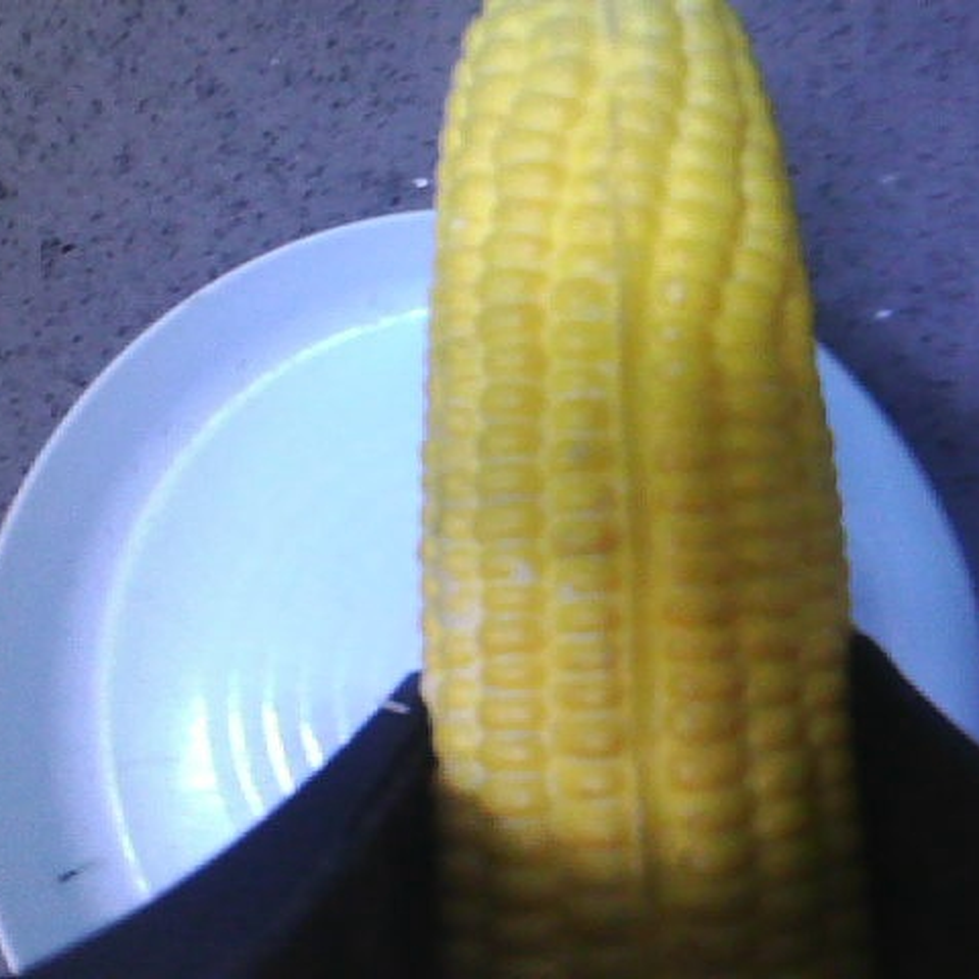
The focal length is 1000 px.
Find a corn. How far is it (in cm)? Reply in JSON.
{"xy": [629, 492], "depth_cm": 9.3}
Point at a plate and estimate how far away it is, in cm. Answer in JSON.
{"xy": [213, 614], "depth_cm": 20.3}
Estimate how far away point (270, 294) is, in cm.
20.1
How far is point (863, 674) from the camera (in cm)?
10.7
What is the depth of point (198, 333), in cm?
20.0
